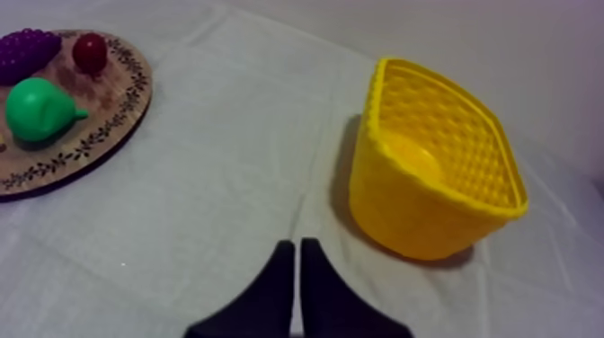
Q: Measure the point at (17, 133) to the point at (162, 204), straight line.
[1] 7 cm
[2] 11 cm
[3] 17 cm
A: [3] 17 cm
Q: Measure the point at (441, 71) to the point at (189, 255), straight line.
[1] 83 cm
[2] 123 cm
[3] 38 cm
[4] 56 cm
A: [4] 56 cm
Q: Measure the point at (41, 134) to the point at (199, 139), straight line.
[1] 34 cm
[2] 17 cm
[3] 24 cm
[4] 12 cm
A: [2] 17 cm
